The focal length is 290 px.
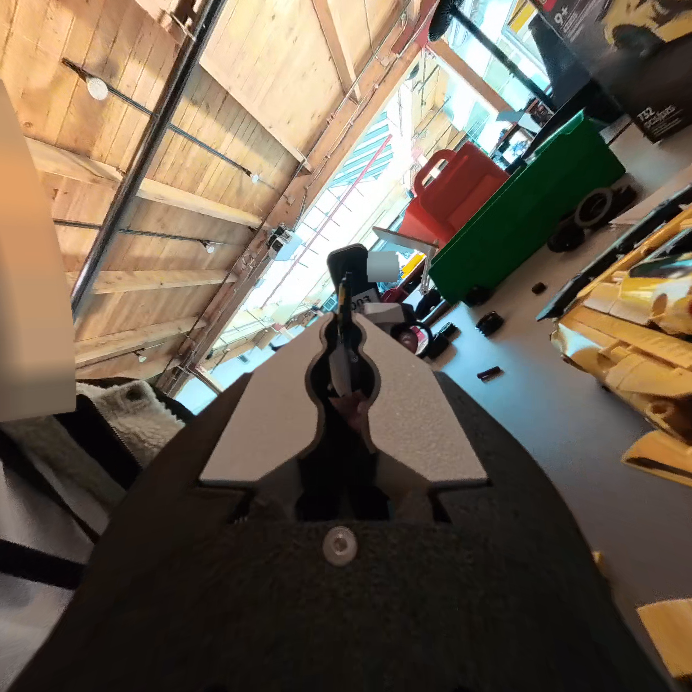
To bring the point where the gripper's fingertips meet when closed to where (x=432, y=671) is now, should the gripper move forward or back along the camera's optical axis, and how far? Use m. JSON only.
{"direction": "back", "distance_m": 0.115}

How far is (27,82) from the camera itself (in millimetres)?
1877

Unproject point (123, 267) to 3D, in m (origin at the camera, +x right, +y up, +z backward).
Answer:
(-2.806, 0.990, -3.667)

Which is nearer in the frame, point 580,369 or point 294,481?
point 294,481

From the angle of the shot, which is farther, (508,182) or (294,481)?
(508,182)

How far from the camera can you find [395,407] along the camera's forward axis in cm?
8.2

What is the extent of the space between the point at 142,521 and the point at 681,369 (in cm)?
14.9

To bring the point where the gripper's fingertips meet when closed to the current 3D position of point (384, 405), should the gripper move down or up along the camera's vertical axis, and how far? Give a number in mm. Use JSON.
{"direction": "down", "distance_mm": 32}

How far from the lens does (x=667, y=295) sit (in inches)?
3.86

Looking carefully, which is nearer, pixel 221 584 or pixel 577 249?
pixel 221 584

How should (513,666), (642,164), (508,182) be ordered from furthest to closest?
(508,182), (642,164), (513,666)

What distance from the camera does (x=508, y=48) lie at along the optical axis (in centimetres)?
456.2

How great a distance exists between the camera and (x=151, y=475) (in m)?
0.065

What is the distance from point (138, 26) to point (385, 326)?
131.38 inches

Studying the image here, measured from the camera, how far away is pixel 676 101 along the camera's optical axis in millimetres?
331

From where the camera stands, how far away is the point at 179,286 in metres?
4.278

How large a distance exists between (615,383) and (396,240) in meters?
1.005

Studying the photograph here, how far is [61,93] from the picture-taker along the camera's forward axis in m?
2.037

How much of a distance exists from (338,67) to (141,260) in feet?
12.155

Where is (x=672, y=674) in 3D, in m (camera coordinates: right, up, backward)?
(0.088, -0.089, -0.078)

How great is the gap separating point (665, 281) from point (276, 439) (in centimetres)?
14.0

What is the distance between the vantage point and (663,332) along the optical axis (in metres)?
0.105

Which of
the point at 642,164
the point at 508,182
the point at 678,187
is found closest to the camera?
the point at 678,187

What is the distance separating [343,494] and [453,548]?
0.254 meters

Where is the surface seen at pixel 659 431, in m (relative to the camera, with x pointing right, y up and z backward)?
(0.093, -0.026, -0.086)

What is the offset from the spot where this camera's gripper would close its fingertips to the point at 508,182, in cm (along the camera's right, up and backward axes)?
(32.7, 31.4, -43.2)

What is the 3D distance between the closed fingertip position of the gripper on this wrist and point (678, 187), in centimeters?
32.3
